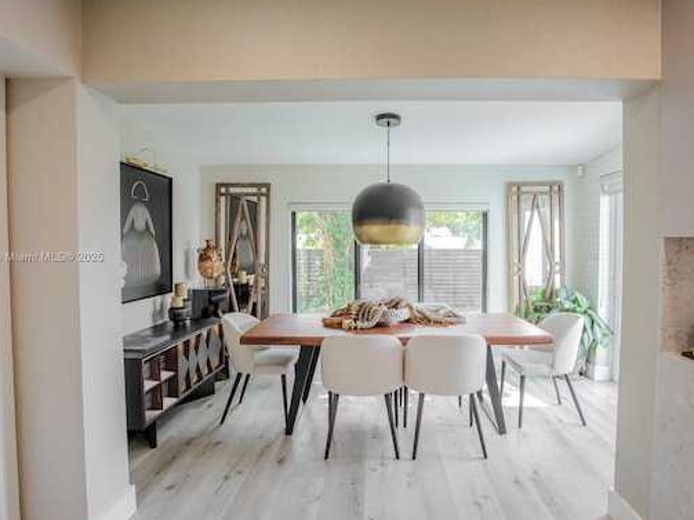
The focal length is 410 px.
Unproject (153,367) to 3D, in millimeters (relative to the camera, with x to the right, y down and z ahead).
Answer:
(-1326, 742, 2893)

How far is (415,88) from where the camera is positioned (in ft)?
5.72

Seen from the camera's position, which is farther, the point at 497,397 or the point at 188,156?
the point at 188,156

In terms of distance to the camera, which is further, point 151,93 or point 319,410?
point 319,410

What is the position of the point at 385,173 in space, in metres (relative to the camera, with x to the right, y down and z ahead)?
(0.46, -1.02, 4.75)

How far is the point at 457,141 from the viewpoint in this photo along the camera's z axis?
12.3ft

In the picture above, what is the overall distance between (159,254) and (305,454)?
2.14 m

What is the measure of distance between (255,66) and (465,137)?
2.43 meters

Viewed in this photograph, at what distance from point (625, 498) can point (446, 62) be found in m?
2.12

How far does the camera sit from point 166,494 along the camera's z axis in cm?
228

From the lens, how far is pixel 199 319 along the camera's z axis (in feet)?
12.7

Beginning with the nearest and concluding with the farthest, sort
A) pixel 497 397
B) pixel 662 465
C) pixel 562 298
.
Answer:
1. pixel 662 465
2. pixel 497 397
3. pixel 562 298

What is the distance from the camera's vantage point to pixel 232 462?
2589 mm

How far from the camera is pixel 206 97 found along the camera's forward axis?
189 centimetres

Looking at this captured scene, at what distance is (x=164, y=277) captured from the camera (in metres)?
3.74

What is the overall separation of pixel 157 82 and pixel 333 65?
0.74 metres

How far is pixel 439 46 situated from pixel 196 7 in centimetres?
101

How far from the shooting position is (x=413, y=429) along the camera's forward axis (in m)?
2.99

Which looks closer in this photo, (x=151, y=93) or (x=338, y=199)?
(x=151, y=93)

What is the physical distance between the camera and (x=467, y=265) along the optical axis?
4842 millimetres

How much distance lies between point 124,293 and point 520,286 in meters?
3.92

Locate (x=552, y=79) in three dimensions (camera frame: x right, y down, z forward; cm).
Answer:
(84, -74, 161)

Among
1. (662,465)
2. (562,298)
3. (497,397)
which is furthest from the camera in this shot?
(562,298)
